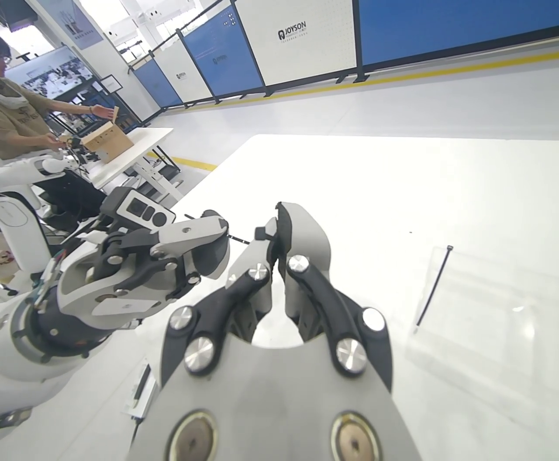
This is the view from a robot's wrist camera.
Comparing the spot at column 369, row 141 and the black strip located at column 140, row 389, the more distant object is the black strip located at column 140, row 389.
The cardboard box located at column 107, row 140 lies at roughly 52.8 inches from the camera.
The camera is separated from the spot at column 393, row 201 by 12.5 inches.
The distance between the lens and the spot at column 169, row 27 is 140.9 inches.
